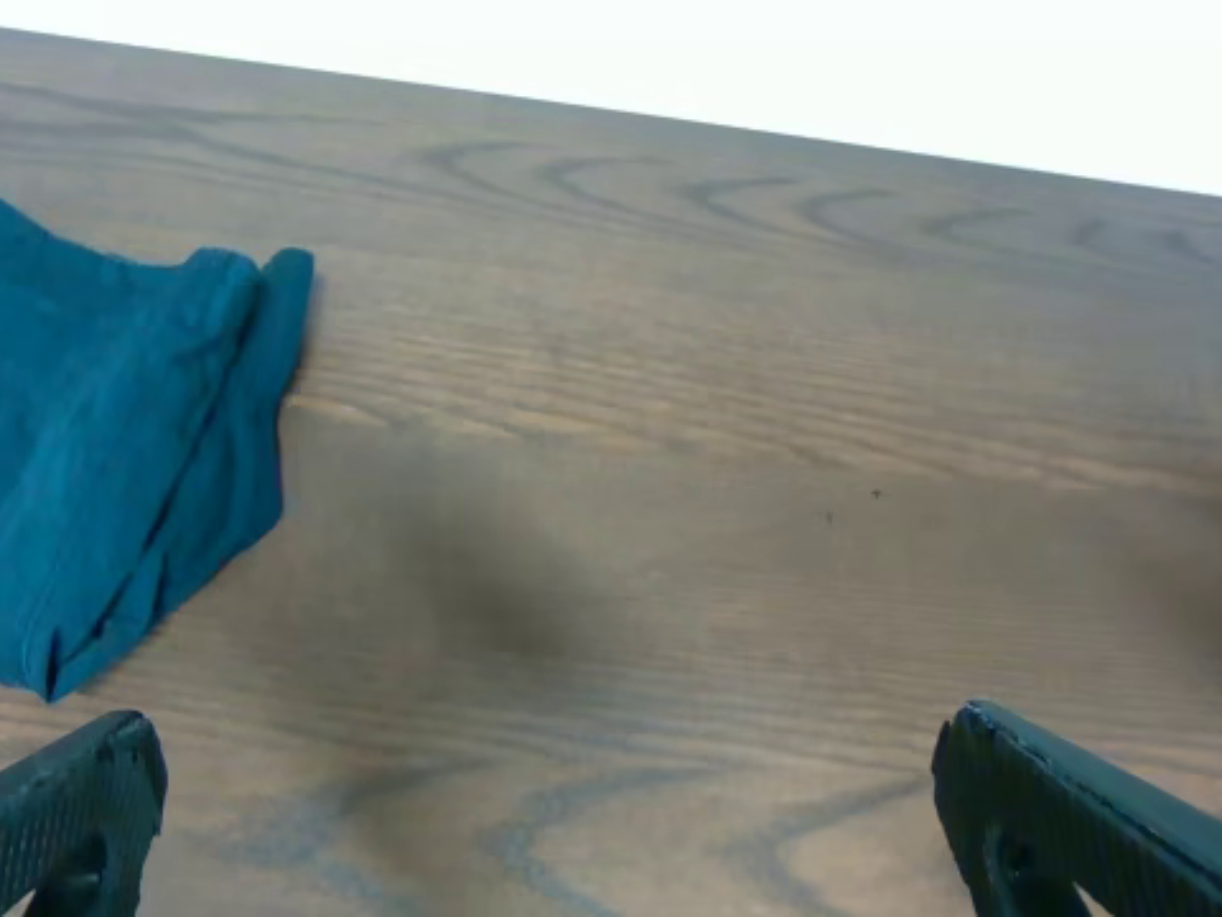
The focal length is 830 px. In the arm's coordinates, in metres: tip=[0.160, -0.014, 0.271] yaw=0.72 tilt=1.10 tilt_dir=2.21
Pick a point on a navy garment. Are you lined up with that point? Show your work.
Navy garment: at (11, 390)
Going straight down, the gripper lands: below the image
Error right in the image ≈ -0.233 m
Error up in the image ≈ 0.243 m
Image right, in the arm's axes = (cos(yaw), sin(yaw)) = (cos(0.72), sin(0.72)) = (0.752, 0.659)
Image up, in the arm's axes = (-sin(yaw), cos(yaw)) = (-0.659, 0.752)
Move = error right × image right + error up × image up = -0.233 × (0.752, 0.659) + 0.243 × (-0.659, 0.752) = (-0.335, 0.029) m
Goal = tip + move = (0.160, -0.014) + (-0.335, 0.029) = (-0.175, 0.015) m
Distance to move = √((-0.335)² + 0.029²) = 0.336 m
Lined up (within 0.02 m)? 0.336 ≥ 0.02, so no
